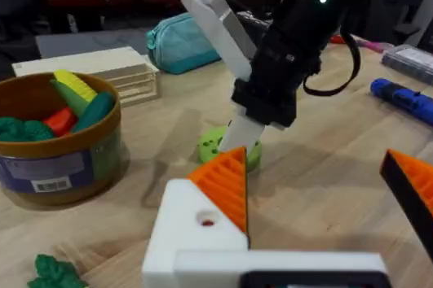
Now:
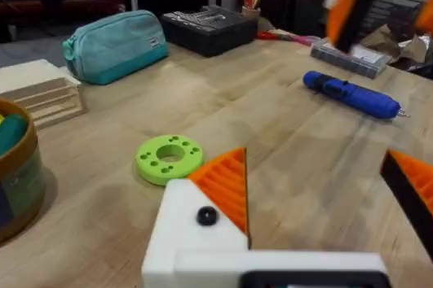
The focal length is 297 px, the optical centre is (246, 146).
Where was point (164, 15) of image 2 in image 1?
[237, 14]
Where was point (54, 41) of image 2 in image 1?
[136, 32]
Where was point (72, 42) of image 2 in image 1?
[155, 33]
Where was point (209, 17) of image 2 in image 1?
hidden
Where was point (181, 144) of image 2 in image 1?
hidden
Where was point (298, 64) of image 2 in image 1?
[366, 70]
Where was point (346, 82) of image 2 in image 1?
[418, 93]
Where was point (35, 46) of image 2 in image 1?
[120, 36]
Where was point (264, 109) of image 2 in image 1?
[326, 112]
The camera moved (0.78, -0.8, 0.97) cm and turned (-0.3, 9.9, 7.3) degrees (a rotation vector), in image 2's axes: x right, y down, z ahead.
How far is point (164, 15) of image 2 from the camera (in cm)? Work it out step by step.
In image 1: (237, 14)
Lens distortion: small
With the camera's turn undone = (237, 14) rotated by (0.3, -9.9, -7.3) degrees = (167, 14)
Shift in x = 167 - 164 = 3 px, too small to triangulate
Depth ~ 73.6 cm
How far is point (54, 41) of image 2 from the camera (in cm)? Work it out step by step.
In image 1: (136, 32)
Lens distortion: small
With the camera's turn undone = (136, 32) rotated by (0.3, -9.9, -7.3) degrees = (57, 40)
Shift in x = 57 - 54 = 3 px, too small to triangulate
Depth ~ 134.2 cm
